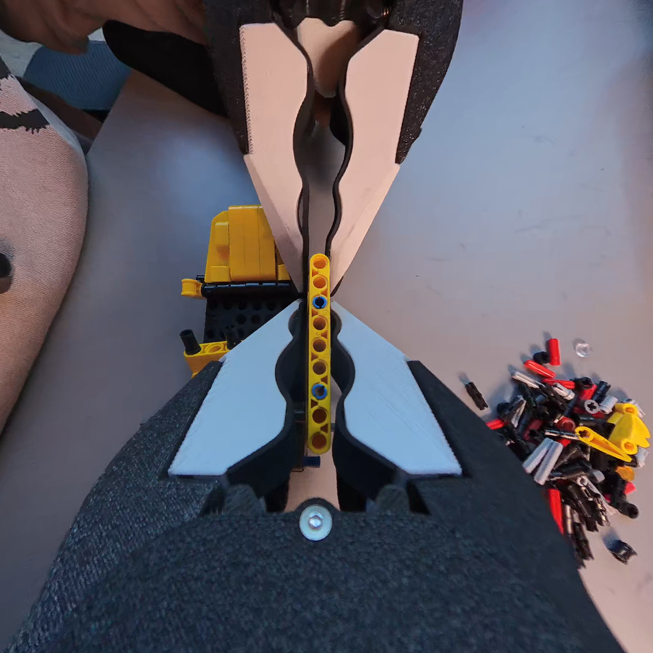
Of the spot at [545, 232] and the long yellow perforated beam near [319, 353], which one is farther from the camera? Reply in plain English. That's the spot at [545, 232].
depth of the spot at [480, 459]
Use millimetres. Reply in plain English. Its depth is about 67mm.
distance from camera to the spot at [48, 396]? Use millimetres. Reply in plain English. It's about 176mm away.
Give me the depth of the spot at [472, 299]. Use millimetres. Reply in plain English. Roughly 190mm.
